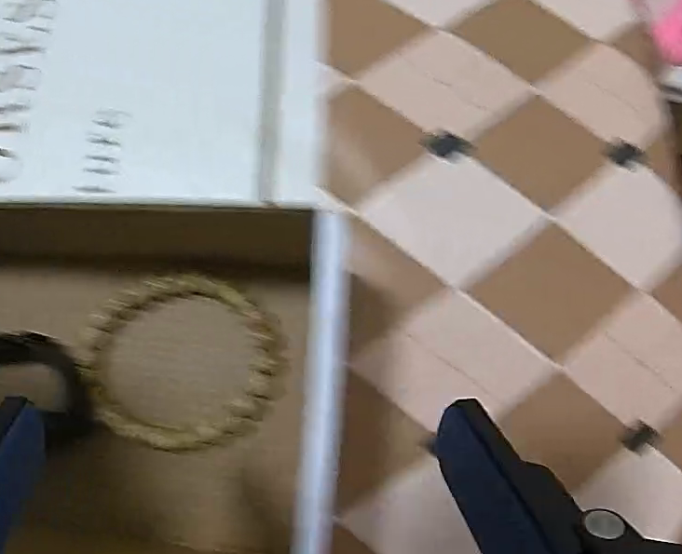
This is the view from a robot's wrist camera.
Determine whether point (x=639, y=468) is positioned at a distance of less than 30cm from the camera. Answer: Yes.
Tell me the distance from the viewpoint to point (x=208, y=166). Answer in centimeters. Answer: 23.6
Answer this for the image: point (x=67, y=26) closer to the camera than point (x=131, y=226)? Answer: No.
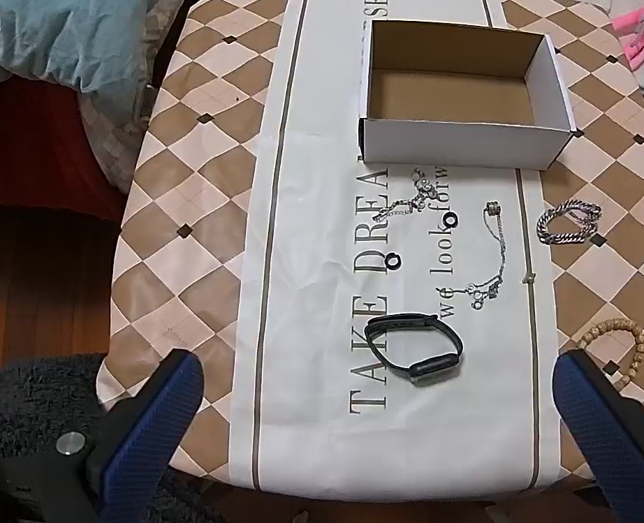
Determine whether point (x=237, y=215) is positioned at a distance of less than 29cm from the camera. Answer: No.
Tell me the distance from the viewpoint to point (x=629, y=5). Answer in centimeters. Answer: 71.1
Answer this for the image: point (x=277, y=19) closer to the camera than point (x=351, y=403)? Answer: No.
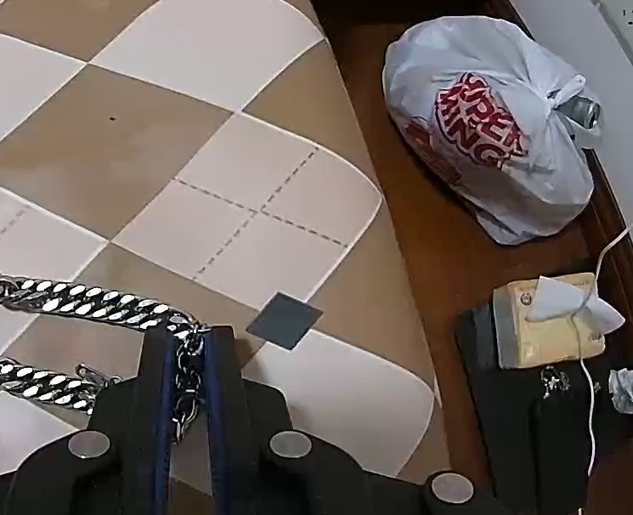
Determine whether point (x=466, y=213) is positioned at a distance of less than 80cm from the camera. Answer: Yes.
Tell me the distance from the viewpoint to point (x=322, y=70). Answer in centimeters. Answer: 15.7
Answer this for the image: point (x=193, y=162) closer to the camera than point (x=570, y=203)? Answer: Yes.
